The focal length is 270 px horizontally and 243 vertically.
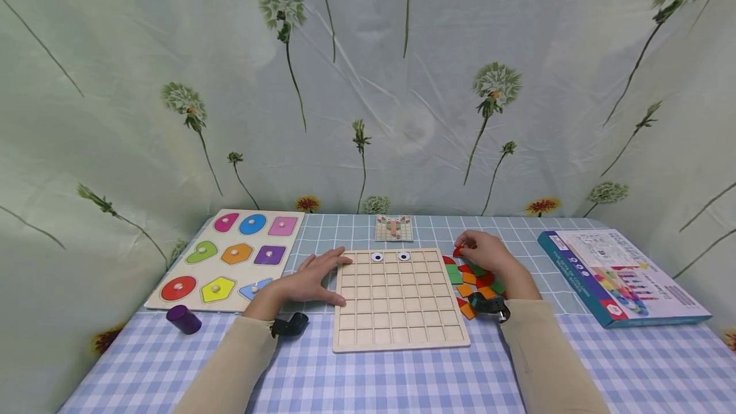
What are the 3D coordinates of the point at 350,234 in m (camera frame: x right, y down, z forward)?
(-0.051, 0.072, 0.646)

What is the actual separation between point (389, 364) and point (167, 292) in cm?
43.2

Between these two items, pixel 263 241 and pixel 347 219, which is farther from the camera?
pixel 347 219

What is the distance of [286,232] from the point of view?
0.637 meters

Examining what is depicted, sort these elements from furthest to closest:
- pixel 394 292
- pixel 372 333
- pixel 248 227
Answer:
1. pixel 248 227
2. pixel 394 292
3. pixel 372 333

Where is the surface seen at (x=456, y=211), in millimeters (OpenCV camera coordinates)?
(223, 14, 710)

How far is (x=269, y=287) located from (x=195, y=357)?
16.4 cm

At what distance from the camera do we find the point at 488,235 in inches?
20.39

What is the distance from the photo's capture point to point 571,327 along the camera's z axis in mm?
467

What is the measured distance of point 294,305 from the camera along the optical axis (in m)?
0.497

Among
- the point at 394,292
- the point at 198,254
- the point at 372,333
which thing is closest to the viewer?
the point at 372,333

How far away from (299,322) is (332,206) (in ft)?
1.179

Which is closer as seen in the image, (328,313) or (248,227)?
(328,313)

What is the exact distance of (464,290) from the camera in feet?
1.697

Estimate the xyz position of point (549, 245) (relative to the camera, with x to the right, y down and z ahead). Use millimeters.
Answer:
(385, 91, 583)

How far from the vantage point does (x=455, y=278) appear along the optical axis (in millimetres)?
537

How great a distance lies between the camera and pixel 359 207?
0.714 m

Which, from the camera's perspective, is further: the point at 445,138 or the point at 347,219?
the point at 347,219

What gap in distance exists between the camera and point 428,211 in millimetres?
723

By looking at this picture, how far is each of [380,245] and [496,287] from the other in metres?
0.251

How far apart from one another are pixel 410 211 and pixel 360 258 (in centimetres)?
22.3

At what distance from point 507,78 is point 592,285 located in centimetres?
44.5

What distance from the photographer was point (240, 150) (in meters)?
0.614
